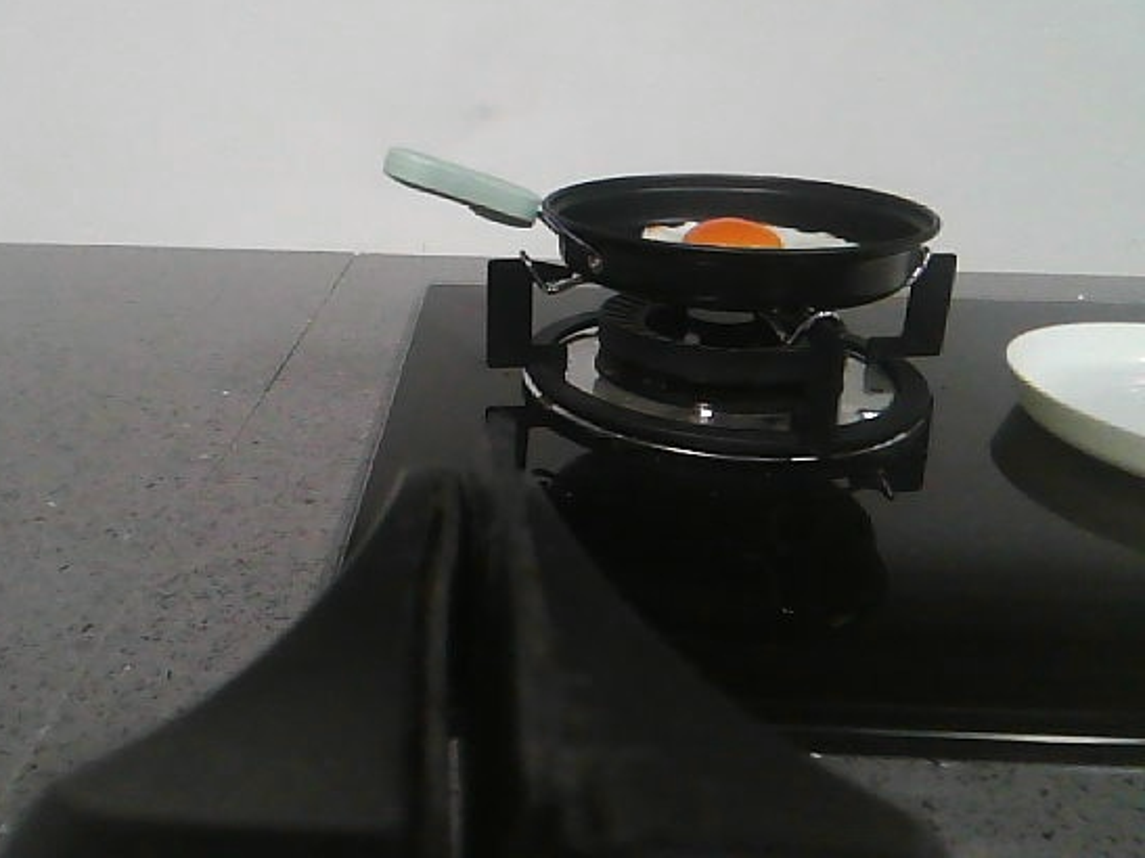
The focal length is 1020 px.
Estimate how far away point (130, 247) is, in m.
0.749
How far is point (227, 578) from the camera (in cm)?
31.9
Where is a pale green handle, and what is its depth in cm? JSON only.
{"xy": [501, 199], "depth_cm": 38.9}
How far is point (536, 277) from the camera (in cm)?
44.5
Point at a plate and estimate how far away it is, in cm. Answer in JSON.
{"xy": [1076, 371], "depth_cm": 47.8}
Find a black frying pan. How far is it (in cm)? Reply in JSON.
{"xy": [649, 199], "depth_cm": 51.7}
